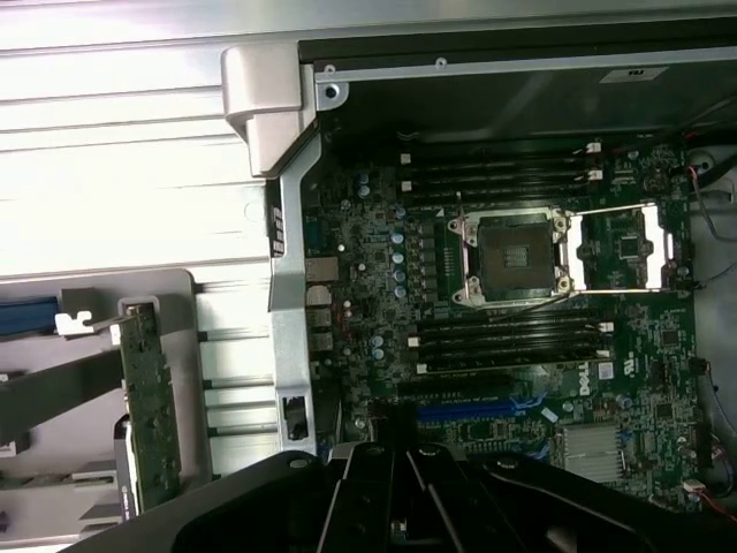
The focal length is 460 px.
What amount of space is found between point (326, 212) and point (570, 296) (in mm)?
200

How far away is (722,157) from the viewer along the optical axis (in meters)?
0.371

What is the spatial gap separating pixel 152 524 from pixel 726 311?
1.453ft

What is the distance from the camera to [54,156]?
36.5 cm

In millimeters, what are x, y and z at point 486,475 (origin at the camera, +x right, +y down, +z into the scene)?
(27, 43, 101)

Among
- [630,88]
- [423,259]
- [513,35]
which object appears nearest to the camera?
[513,35]

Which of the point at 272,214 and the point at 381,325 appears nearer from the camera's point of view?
the point at 272,214

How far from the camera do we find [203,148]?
0.365m

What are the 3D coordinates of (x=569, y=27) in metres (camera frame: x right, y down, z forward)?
(0.090, -0.114, 0.200)

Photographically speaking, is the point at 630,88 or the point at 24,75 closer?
the point at 630,88

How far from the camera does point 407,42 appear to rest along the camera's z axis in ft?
0.654

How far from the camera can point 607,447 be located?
0.353 metres

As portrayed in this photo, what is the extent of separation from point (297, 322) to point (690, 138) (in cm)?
35.8

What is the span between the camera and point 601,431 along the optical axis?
353 mm

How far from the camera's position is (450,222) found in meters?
0.349

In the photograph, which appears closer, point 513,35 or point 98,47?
point 513,35

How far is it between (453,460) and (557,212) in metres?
0.292

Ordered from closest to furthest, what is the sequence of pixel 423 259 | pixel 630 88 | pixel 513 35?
pixel 513 35 < pixel 630 88 < pixel 423 259

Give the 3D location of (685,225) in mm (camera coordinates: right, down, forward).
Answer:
(253, -45, 357)

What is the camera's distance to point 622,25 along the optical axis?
201 mm

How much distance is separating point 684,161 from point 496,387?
0.233 metres

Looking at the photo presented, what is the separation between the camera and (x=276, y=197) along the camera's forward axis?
21.7 centimetres

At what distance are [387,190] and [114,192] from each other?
0.222m
